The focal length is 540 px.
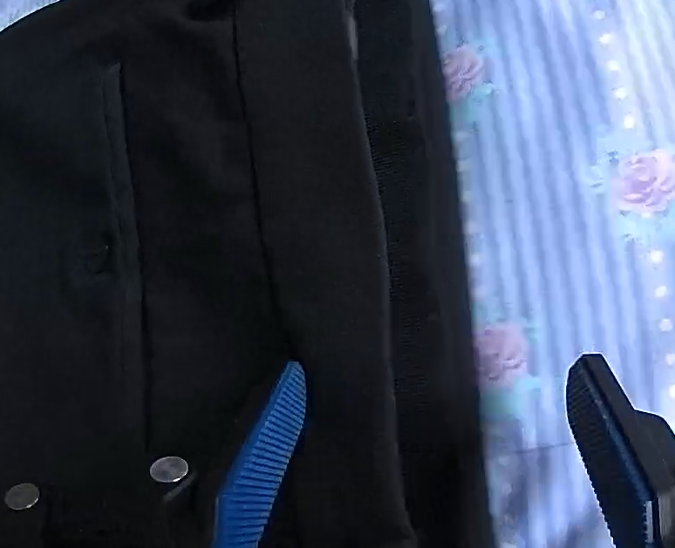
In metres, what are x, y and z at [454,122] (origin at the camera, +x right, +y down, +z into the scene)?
(0.035, -0.046, 0.154)

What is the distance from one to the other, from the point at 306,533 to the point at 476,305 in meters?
0.082

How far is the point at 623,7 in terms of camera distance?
5.34 inches

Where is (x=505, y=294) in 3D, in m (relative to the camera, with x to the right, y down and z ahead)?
(0.045, 0.006, 0.140)

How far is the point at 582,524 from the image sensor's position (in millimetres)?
122

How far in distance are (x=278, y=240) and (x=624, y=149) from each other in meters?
0.102

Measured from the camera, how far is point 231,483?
8.2 centimetres

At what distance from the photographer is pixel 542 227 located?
13.8cm

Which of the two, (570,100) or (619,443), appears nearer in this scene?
(619,443)

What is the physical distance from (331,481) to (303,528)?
19 mm

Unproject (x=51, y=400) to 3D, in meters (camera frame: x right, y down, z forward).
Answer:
(-0.118, 0.053, 0.192)

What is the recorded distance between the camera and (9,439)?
194 mm

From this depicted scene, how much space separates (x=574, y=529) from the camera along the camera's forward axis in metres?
0.123

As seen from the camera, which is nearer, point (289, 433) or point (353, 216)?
point (289, 433)

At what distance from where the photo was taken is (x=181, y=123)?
0.173 metres

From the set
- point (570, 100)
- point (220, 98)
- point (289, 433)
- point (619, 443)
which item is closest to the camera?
point (619, 443)

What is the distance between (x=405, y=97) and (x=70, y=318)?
0.500 ft

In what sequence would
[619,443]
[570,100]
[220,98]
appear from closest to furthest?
[619,443] < [570,100] < [220,98]

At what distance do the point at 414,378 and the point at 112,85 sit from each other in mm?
154

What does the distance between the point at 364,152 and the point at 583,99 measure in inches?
2.62

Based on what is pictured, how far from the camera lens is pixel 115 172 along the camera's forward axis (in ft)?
0.619

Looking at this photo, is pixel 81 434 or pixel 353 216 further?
pixel 81 434

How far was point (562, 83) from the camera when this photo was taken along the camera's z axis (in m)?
0.141
